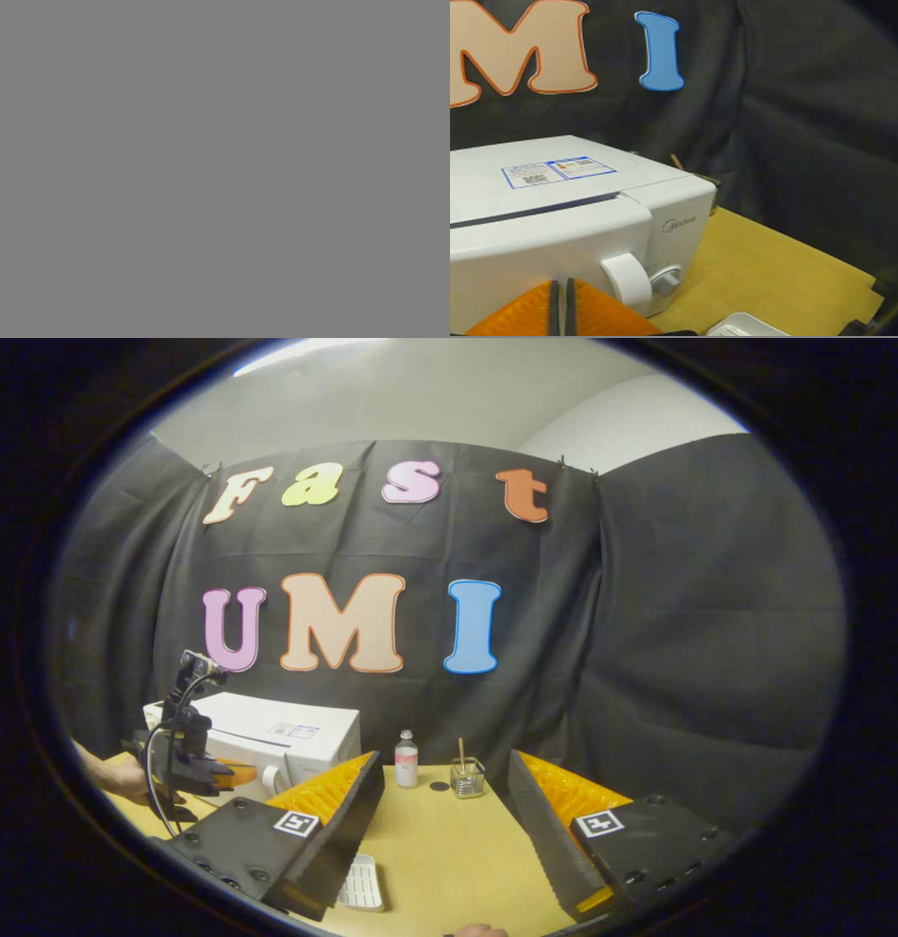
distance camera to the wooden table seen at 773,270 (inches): 17.3
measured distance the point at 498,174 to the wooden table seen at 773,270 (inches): 18.8
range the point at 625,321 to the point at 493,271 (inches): 2.9
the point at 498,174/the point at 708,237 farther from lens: point at 708,237
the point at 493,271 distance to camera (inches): 3.9
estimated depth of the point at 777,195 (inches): 35.2
